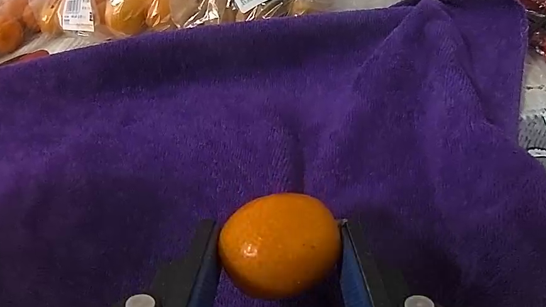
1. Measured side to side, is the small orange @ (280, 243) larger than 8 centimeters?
nope
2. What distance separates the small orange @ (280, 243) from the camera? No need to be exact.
about 10 centimeters
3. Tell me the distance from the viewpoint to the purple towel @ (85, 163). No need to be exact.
about 19 centimeters
